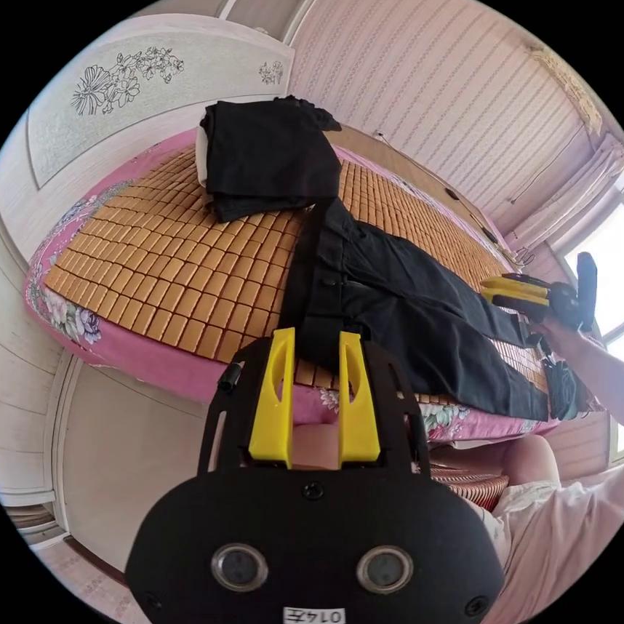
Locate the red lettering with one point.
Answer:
Not found
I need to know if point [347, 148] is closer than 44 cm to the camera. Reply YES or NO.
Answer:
NO
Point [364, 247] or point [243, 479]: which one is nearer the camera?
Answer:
Point [243, 479]
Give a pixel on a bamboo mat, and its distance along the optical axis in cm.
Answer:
[173, 265], 26.6 cm
